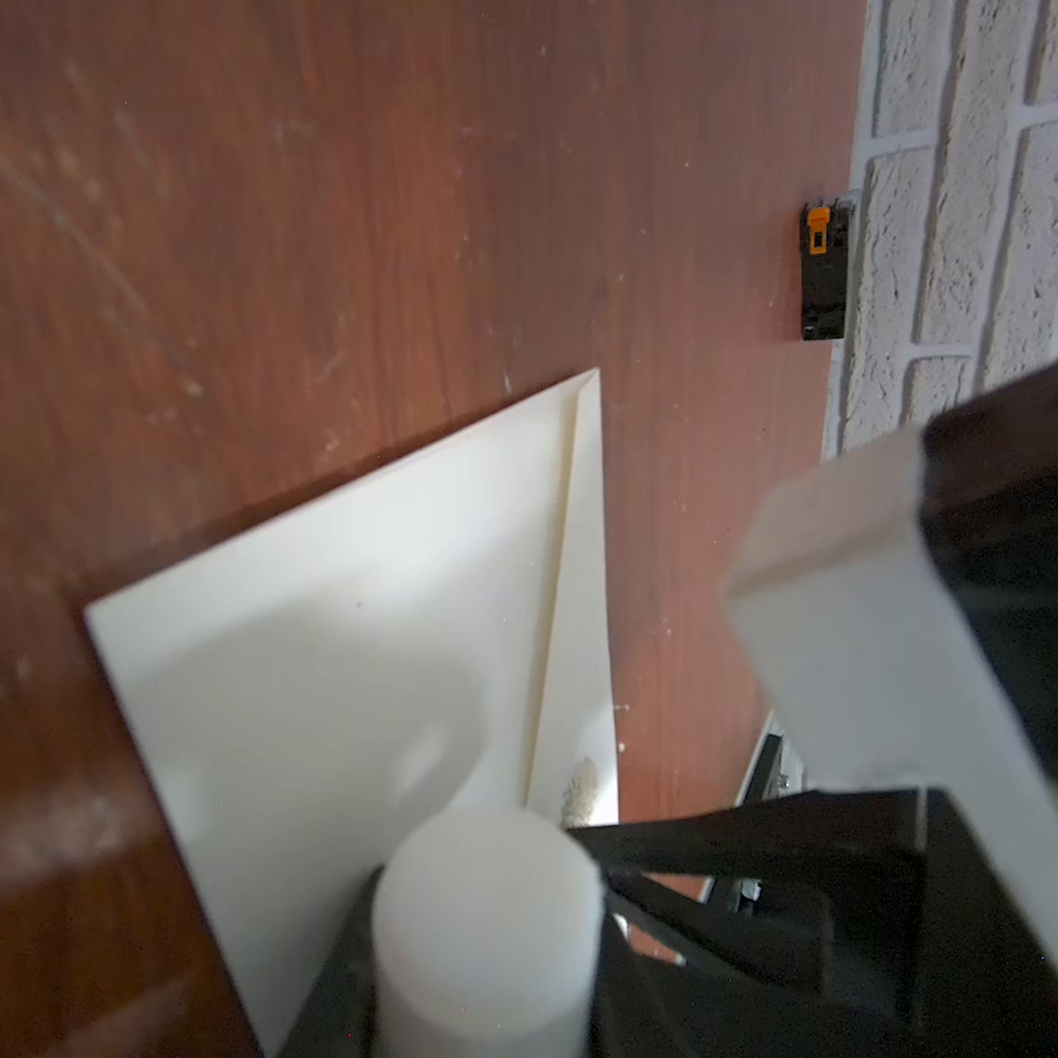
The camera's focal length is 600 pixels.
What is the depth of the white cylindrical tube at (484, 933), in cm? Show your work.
Physical size: about 2.4 cm
Edges: (373, 933), (599, 933)
Size in the image = 599 - 373 = 226 px
Distance from the camera = focal length * physical size / size in the image = 600 * 2.4 / 226 = 6.4 cm
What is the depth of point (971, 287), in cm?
47.1
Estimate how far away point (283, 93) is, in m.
0.067
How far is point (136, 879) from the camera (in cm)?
6.4
